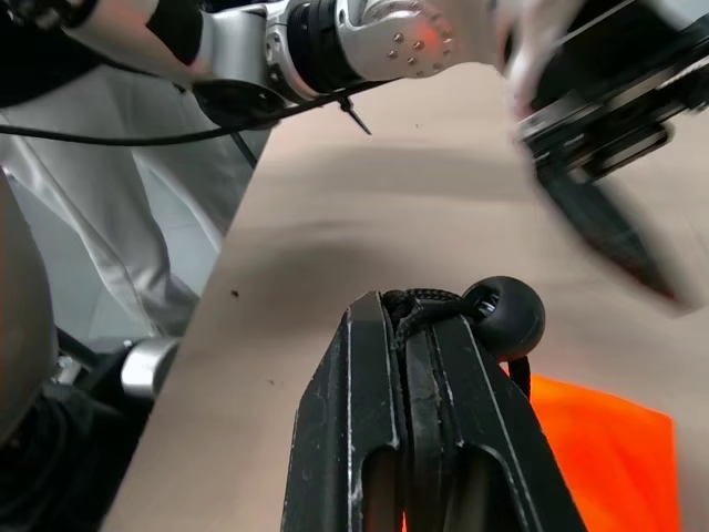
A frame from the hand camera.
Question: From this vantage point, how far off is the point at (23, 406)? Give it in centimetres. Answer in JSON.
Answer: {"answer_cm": 24.6}

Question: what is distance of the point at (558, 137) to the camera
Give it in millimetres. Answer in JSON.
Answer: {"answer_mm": 156}

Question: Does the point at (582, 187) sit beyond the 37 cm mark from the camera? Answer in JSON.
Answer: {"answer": false}

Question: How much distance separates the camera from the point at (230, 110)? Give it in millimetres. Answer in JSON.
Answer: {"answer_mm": 302}

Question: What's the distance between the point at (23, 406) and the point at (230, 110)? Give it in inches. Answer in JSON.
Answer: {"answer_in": 8.7}

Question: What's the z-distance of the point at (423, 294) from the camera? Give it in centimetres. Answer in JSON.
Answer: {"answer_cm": 8.7}

